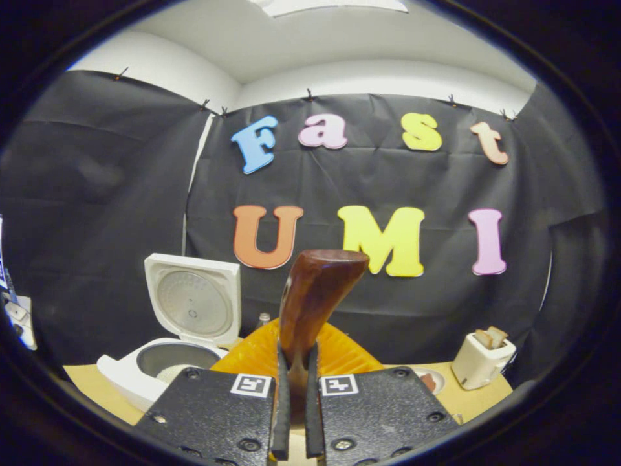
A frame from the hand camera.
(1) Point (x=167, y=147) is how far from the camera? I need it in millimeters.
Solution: 793 mm.
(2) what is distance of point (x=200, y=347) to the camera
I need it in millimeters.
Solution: 379 mm.
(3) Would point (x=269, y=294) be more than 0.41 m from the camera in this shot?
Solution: Yes.
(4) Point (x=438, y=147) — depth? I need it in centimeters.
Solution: 75.5 cm.
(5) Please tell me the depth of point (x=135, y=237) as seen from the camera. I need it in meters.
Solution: 0.692 m.
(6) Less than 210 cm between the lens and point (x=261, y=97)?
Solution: Yes.
